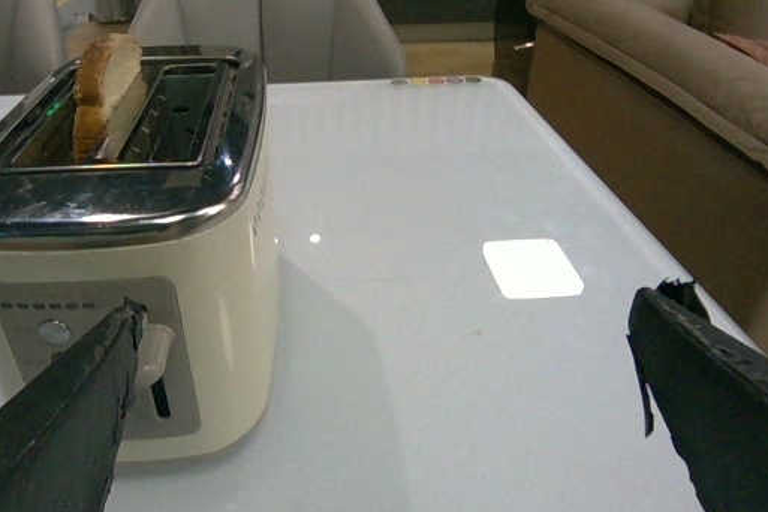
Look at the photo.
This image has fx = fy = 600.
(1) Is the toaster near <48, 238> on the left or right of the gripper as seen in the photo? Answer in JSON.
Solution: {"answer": "left"}
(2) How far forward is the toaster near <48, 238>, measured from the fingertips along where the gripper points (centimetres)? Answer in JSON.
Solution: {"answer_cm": 12.4}
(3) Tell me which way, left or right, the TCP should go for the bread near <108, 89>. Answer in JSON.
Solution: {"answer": "left"}
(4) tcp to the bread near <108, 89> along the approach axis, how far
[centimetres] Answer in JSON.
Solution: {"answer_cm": 24.3}
